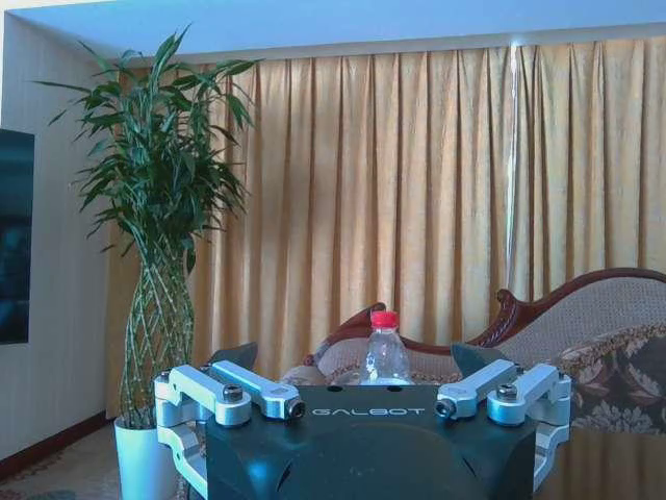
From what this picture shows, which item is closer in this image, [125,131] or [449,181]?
[125,131]

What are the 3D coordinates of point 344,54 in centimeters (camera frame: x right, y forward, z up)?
(6.1, 252.1, 124.2)

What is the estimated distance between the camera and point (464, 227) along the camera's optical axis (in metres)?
2.386

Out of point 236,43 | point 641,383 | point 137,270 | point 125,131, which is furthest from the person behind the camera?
point 137,270

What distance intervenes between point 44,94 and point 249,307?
1.627 m

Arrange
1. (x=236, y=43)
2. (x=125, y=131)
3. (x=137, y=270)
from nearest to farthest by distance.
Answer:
(x=125, y=131) < (x=236, y=43) < (x=137, y=270)

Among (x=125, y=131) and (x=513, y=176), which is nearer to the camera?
(x=125, y=131)

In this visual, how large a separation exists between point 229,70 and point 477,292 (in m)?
1.775

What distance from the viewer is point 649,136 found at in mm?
2275

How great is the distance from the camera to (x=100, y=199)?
2.581 metres

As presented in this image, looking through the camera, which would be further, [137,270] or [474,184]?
[137,270]

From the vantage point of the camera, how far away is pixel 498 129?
93.15 inches

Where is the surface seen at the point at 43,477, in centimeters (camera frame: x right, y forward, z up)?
(-144.8, 201.7, -110.1)

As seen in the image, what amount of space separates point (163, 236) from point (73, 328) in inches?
41.93

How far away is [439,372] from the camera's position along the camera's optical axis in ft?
5.580

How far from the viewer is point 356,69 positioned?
8.260 feet

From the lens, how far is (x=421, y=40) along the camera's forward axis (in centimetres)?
232.1

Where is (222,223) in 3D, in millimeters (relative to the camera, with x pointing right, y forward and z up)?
(-710, 2575, 202)

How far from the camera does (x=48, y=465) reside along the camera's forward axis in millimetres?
2130

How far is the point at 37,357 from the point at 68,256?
57.8cm

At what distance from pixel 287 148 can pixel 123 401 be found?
5.434 feet

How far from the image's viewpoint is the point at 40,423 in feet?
7.239

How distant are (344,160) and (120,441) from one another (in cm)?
187.3
